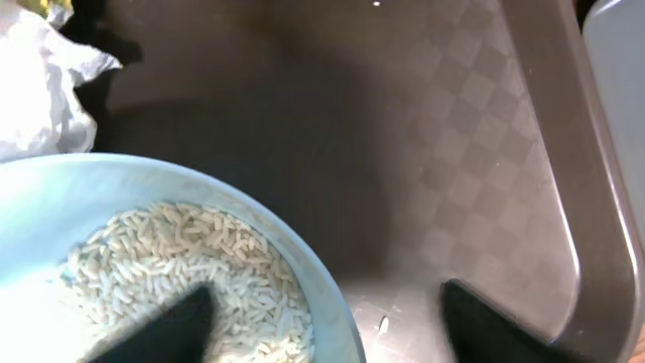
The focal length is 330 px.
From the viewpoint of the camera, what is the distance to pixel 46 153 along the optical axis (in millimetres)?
95

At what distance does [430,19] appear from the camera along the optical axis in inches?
4.99

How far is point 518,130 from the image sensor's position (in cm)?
13.1

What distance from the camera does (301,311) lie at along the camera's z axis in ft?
0.353

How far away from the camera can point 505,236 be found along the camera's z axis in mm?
131

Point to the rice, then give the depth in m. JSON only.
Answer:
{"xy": [192, 263], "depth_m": 0.106}

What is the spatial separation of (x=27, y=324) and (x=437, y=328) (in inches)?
5.60

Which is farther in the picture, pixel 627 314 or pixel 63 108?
pixel 627 314

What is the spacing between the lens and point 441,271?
5.03 inches

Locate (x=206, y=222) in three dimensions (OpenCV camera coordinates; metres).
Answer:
(-0.040, 0.013, 0.109)

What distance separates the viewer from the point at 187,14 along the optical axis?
0.116 m

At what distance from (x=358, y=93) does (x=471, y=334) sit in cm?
8.7

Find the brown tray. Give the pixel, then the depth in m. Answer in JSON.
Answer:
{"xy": [454, 151], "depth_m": 0.128}

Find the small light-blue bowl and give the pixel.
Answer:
[60, 197]

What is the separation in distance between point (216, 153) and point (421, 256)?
8.7 cm

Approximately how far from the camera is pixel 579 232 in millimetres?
133

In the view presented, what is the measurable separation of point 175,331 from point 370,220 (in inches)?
3.01

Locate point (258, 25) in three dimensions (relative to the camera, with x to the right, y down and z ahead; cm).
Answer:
(-2.4, -5.7, 11.9)

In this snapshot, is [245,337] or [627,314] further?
[627,314]

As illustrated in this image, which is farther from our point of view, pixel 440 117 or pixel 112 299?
pixel 440 117
